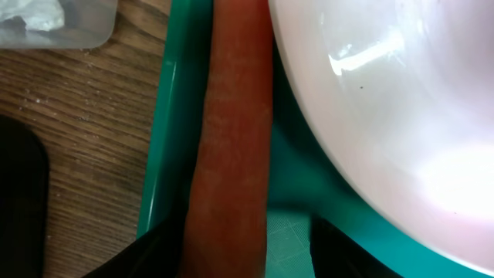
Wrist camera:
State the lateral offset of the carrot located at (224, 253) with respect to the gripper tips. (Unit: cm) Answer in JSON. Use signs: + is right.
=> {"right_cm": -0.6}
